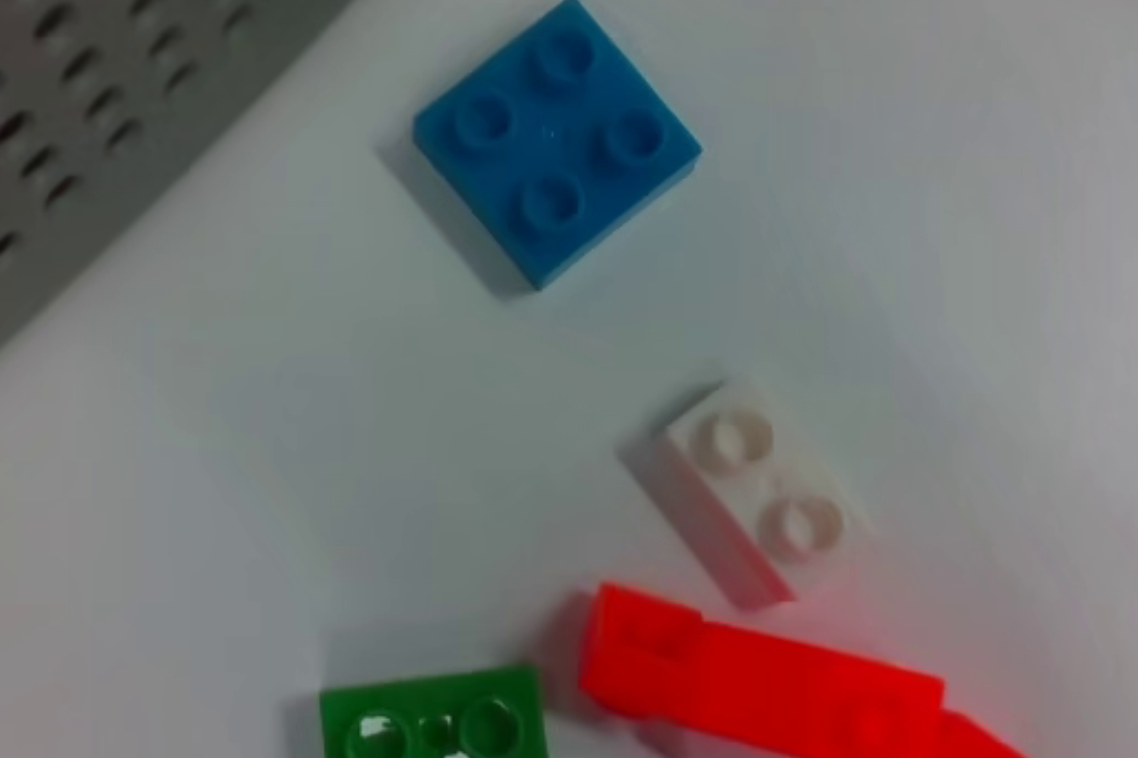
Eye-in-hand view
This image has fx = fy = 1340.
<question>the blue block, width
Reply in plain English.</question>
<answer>From the image, the width of the blue block is estimated at 3.2 centimetres.</answer>
